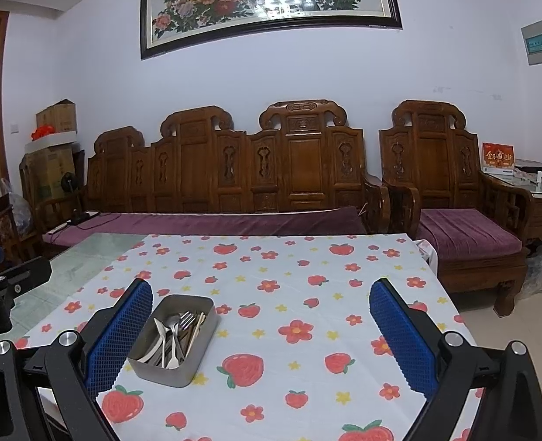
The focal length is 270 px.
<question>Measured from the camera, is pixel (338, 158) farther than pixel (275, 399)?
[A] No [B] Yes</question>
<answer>B</answer>
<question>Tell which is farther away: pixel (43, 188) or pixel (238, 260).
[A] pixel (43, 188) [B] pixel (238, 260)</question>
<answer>A</answer>
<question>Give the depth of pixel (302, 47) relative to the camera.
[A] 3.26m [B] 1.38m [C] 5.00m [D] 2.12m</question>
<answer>B</answer>
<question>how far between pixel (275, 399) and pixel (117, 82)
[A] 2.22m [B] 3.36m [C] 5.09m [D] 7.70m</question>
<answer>A</answer>
